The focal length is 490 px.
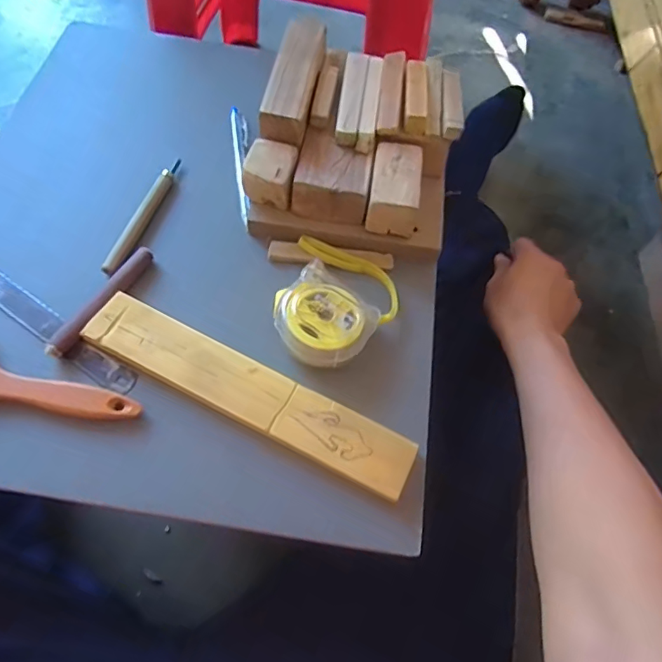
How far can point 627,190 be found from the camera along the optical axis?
0.800 m

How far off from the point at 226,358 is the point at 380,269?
144mm

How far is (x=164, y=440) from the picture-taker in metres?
0.324

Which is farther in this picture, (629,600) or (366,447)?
(366,447)

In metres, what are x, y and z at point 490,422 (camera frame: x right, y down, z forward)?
(0.141, 0.081, 0.435)

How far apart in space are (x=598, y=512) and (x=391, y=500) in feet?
0.382

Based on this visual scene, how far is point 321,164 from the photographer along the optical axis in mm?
383

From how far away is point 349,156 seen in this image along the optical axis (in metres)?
0.389

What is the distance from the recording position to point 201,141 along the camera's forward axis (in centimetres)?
59.0

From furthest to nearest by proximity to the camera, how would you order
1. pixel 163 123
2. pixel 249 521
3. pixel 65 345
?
pixel 163 123 > pixel 65 345 > pixel 249 521

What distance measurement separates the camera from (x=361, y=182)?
1.238ft

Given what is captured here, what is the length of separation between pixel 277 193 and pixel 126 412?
0.195 metres

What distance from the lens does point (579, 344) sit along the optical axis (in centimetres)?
69.4

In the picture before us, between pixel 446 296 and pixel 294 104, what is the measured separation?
265 mm

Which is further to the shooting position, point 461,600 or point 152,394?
point 461,600

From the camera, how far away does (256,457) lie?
31.9 cm

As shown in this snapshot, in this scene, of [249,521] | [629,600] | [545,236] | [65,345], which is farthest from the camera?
[545,236]

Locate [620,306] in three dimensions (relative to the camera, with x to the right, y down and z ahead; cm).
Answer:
(41.3, -3.5, 70.2)

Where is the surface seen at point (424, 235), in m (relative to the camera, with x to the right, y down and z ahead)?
(0.076, -0.078, 0.402)

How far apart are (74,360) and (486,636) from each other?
0.373 metres

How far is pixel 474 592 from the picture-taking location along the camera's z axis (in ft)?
1.294

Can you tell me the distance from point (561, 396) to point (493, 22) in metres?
1.035

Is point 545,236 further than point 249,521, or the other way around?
point 545,236
